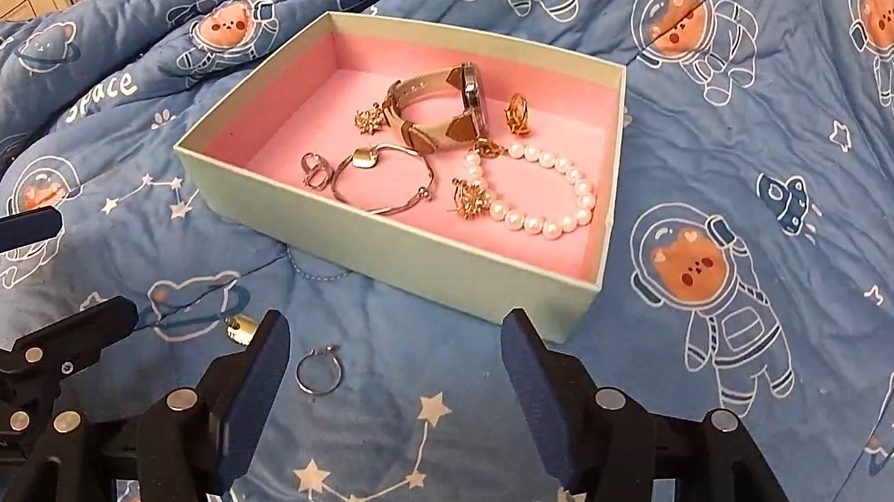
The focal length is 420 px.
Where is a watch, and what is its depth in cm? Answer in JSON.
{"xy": [468, 128], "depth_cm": 22.2}
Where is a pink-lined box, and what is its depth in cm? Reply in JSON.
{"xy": [297, 106], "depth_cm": 27.3}
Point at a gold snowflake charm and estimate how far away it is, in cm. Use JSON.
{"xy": [471, 199], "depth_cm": 20.1}
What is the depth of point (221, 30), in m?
0.28
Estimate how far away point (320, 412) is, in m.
0.15
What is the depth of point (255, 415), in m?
0.08
